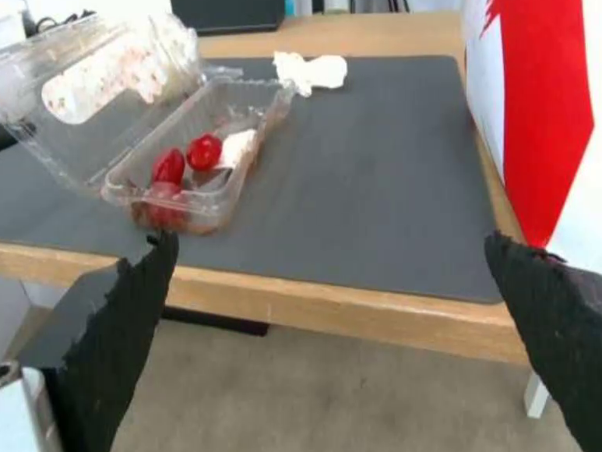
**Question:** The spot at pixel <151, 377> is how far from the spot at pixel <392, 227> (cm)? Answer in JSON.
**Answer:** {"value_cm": 102.1}

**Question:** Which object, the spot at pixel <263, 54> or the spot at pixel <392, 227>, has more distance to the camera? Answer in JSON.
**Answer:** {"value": "spot at pixel <263, 54>"}

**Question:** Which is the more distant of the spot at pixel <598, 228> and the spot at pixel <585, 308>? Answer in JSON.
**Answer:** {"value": "spot at pixel <598, 228>"}

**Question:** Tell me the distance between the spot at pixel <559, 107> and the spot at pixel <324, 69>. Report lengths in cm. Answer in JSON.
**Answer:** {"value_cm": 32.3}

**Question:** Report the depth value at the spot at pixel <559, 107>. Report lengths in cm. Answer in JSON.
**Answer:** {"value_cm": 17.4}

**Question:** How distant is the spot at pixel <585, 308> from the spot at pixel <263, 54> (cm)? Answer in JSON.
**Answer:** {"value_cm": 60.0}

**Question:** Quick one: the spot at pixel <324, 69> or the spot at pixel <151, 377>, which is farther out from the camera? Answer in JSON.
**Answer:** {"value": "spot at pixel <151, 377>"}

